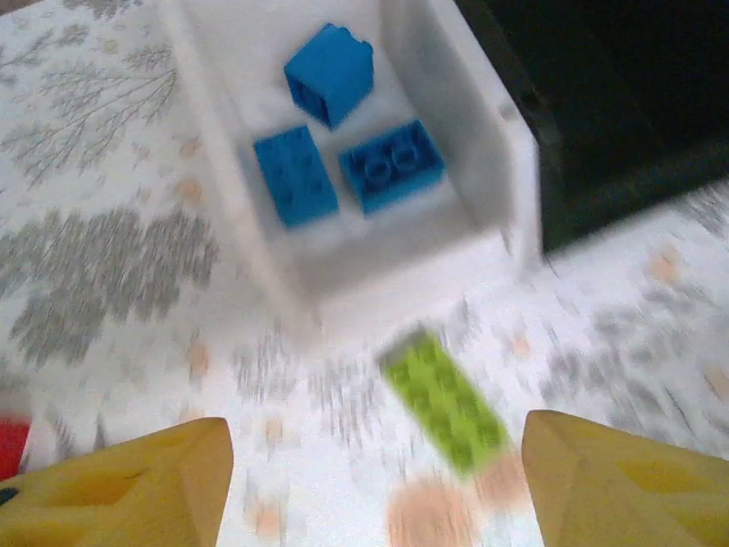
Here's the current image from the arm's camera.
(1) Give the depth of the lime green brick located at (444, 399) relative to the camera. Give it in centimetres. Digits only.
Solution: 21.4
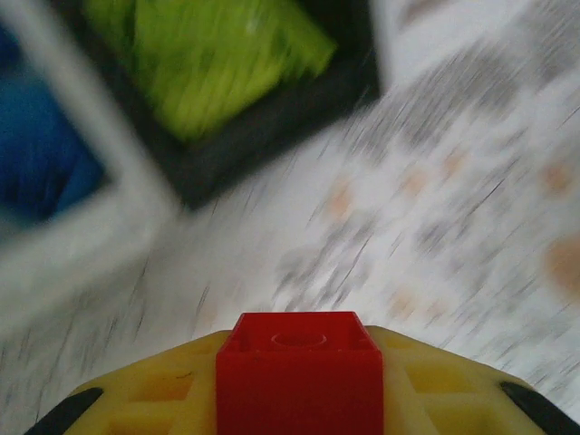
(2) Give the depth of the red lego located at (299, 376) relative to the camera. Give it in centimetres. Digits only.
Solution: 6.4
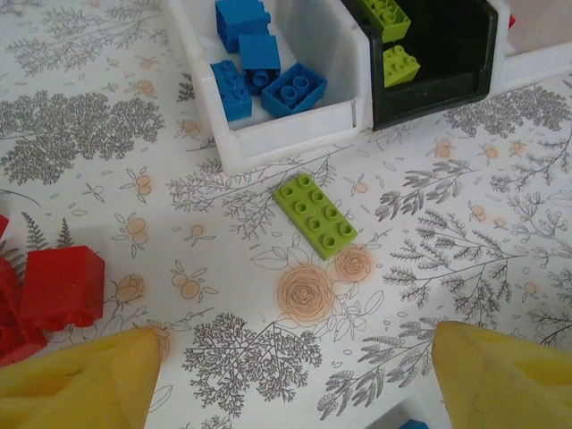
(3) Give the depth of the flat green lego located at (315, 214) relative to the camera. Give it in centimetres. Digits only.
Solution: 25.6
